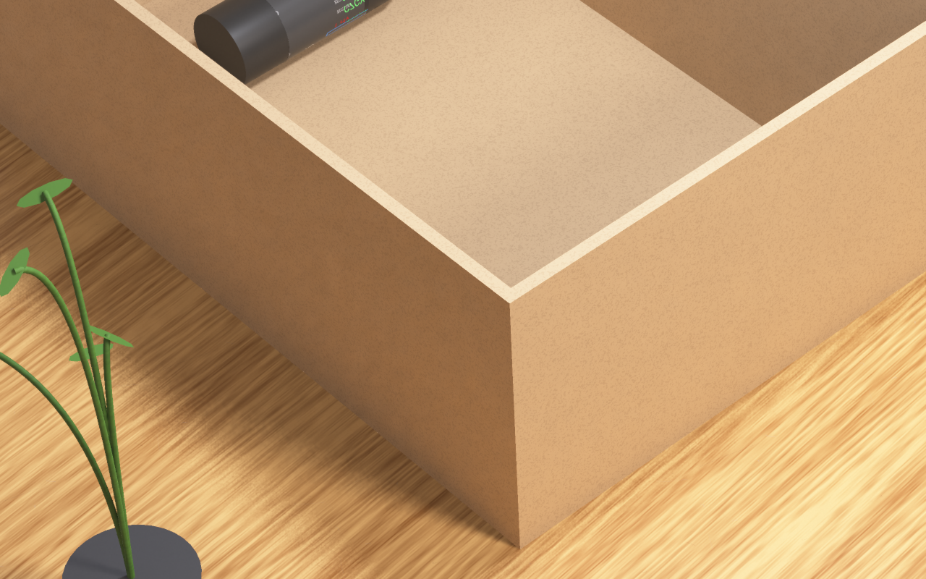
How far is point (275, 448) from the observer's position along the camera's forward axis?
2534mm

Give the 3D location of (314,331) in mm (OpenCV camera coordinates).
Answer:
(-98, 27, 2538)

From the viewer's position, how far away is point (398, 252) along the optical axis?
2.388 m

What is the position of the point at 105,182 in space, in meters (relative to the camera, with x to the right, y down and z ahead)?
(-0.248, -0.075, 2.681)

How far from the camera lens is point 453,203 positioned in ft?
8.828

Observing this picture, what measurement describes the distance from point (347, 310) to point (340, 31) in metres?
0.399

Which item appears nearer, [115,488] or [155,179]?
[115,488]

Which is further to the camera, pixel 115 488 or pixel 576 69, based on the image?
pixel 576 69

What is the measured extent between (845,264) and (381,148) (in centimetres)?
37.0

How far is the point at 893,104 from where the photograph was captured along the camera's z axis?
2.486 metres

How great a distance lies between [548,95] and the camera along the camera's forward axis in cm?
276.8

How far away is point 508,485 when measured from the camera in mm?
2430

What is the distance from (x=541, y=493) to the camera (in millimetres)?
2444

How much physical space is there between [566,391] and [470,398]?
6.1 centimetres

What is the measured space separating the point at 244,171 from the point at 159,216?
156 millimetres

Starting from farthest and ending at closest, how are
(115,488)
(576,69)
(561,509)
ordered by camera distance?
(576,69) → (561,509) → (115,488)

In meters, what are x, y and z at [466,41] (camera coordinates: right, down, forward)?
(0.002, -0.181, 2.814)

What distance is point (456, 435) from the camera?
245.2 cm

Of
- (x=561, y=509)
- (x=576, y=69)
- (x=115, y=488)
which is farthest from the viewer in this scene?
(x=576, y=69)

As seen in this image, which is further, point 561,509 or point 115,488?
point 561,509

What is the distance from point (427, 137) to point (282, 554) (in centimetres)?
40.0

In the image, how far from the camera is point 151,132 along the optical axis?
258.2 centimetres

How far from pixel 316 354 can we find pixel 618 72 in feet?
1.212
